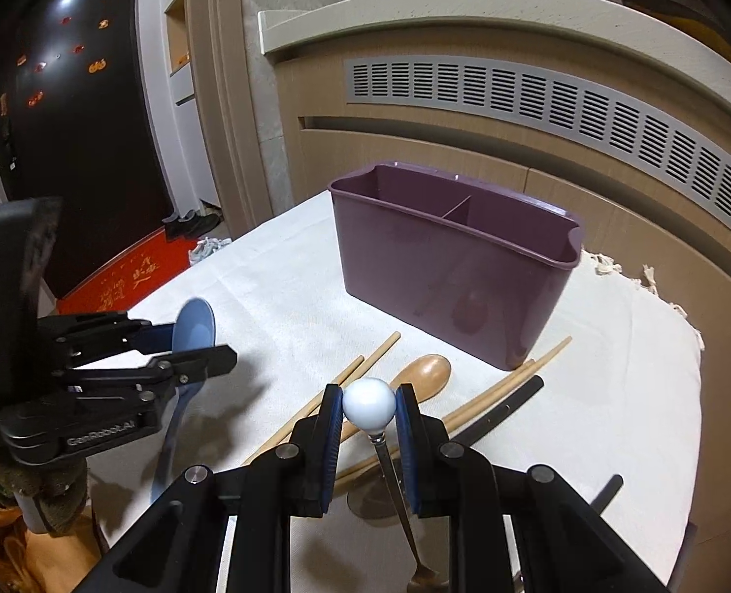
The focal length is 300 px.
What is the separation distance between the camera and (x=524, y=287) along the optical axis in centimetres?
16.2

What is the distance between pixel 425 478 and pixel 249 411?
167mm

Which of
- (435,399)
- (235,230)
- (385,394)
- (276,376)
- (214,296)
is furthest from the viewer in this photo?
(235,230)

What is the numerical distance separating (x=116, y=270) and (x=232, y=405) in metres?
1.75

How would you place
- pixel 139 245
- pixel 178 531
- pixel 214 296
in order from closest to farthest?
pixel 178 531, pixel 214 296, pixel 139 245

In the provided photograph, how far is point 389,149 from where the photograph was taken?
43.8cm

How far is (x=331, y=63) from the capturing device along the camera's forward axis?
1.296 feet

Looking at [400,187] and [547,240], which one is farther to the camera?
[400,187]

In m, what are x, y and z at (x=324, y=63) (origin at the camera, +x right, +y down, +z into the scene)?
(-0.071, -0.403, 0.404)

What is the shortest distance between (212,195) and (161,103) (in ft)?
2.27

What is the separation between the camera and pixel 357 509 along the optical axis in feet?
0.48

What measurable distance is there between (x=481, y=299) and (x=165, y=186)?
196.4 cm

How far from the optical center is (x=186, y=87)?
104.8 cm

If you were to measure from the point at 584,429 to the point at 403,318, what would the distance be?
0.18m

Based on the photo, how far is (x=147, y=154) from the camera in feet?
4.24

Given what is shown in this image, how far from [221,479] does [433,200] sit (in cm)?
24.9

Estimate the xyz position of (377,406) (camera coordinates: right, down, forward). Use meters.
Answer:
(0.005, 0.042, 0.111)

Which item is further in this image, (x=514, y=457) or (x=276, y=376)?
(x=276, y=376)

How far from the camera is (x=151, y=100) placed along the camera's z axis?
43.69 inches

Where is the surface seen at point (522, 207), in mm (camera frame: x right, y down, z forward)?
(121, -70, 205)

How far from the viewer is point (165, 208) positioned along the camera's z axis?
154.7 cm

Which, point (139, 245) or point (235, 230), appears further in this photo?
point (139, 245)

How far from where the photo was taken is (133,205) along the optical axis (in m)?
1.38
